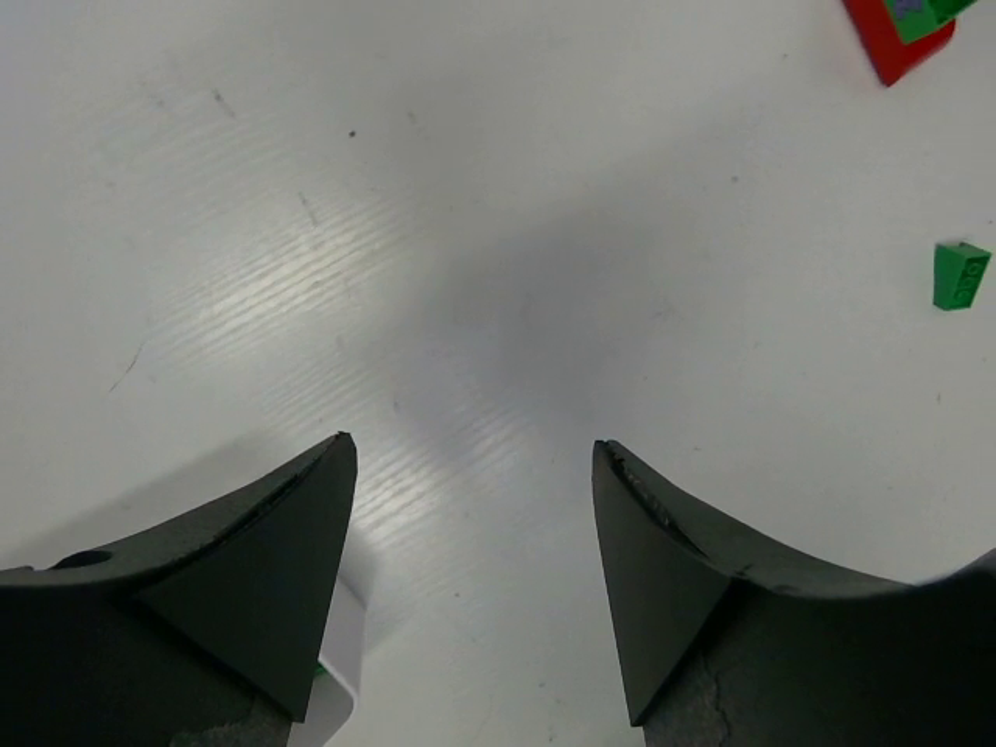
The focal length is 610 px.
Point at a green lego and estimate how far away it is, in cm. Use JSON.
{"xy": [959, 276], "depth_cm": 31.9}
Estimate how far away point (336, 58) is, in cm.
27.3
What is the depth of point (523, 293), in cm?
30.4
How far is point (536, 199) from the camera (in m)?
0.30
